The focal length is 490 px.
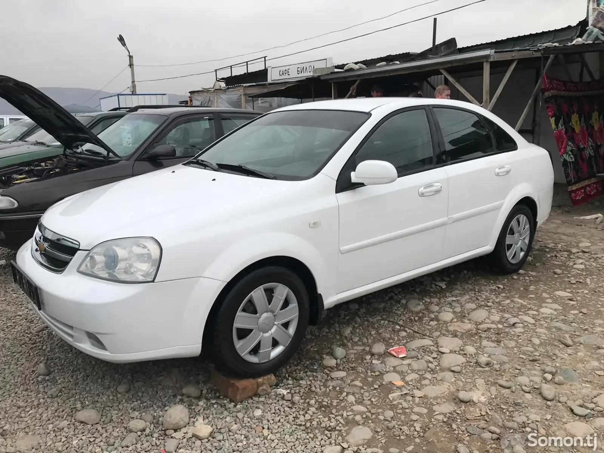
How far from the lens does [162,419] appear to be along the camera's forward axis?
2.59 meters

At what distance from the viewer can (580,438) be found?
2410mm

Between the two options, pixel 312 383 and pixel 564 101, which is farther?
pixel 564 101

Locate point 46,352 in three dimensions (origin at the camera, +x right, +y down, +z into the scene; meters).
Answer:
(-1.70, 0.84, 3.27)

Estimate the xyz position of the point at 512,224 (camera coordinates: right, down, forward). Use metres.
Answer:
(1.87, -0.02, 4.36)

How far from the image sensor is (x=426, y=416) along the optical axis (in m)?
2.61

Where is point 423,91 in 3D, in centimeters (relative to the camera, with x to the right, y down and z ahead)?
(294, -327, 1191)

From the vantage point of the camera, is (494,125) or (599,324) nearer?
(599,324)

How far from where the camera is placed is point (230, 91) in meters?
15.8

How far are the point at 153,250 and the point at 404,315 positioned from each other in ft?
6.94

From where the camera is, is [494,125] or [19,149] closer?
[494,125]

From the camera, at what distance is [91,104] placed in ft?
126

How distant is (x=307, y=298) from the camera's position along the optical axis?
9.71 ft

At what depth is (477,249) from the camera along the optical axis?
4090mm

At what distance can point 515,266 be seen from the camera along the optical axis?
4547 millimetres

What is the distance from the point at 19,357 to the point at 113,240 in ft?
4.52

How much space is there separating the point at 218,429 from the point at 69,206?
169 centimetres

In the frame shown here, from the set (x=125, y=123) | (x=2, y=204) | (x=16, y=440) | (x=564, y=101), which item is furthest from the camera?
(x=564, y=101)

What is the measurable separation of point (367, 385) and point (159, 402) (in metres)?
1.19

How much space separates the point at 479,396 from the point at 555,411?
380 mm

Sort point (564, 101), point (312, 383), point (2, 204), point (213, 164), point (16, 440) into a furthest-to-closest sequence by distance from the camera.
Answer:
point (564, 101)
point (2, 204)
point (213, 164)
point (312, 383)
point (16, 440)

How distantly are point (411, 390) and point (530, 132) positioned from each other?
27.0 feet

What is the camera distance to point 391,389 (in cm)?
286
